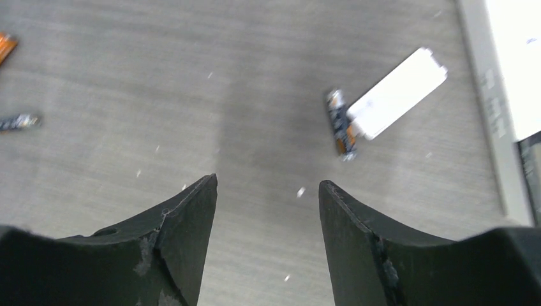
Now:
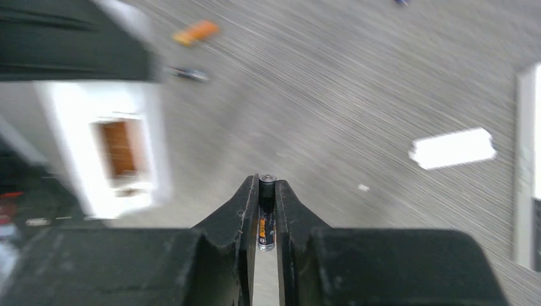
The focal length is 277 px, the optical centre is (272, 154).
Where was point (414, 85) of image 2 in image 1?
[317, 28]
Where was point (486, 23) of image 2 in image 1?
out of view
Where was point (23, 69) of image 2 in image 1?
moved
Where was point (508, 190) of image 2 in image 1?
[478, 132]
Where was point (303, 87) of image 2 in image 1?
[169, 84]
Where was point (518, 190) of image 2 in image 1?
[490, 132]
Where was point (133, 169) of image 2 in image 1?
out of view
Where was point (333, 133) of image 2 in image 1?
[235, 135]
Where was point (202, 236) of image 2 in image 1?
on the gripper
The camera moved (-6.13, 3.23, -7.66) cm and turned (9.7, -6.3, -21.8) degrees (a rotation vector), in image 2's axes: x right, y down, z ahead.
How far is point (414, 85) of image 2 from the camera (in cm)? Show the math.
Match in image 1: (317, 28)
Lens distortion: small
Corrected for the turn = (317, 28) rotated by (-9.7, 6.3, 21.8) degrees = (379, 107)
Shift in x = 379 − 414 = -35 px
Pixels from centre = 379 − 272 = 107 px
Depth = (focal length × move right − pixels from centre × move ahead) / shift = (277 × (-6.13) − 107 × (-7.66)) / (-35) = (-1698.01 − (-819.62)) / (-35) = -878.39 / (-35) = 25.1 cm
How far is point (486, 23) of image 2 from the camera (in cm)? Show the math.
Match in image 1: out of view, so can't triangulate
Depth by eye ≈ 23.5 cm
